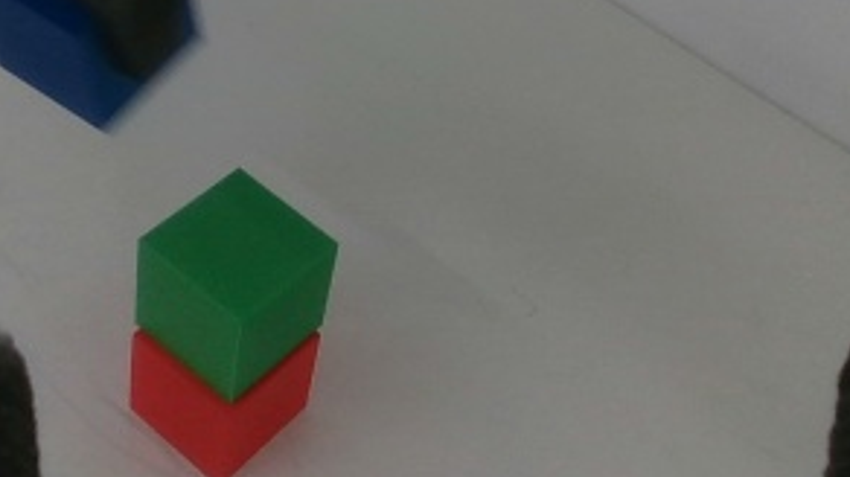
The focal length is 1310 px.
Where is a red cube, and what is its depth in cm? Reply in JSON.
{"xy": [216, 431], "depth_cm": 47.9}
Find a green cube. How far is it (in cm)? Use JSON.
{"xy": [237, 263], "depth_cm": 44.4}
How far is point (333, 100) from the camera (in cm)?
66.9
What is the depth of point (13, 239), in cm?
56.7
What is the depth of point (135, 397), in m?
0.510
